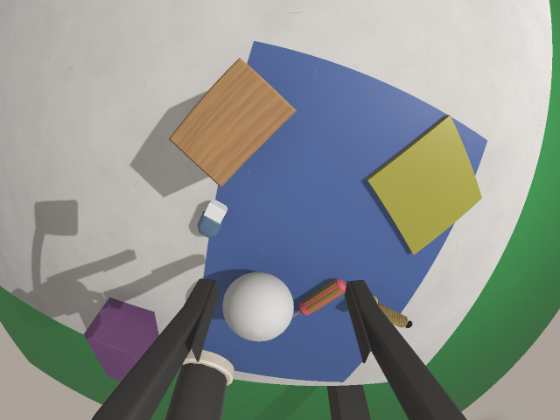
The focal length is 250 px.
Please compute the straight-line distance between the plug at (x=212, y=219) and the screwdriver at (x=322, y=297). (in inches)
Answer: 5.3
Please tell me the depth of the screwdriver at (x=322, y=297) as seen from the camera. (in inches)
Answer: 9.4
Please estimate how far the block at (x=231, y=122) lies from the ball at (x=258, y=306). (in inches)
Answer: 5.5
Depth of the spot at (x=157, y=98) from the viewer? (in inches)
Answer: 7.0
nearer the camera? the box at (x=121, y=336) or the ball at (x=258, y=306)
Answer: ball
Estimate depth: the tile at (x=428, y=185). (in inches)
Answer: 8.0
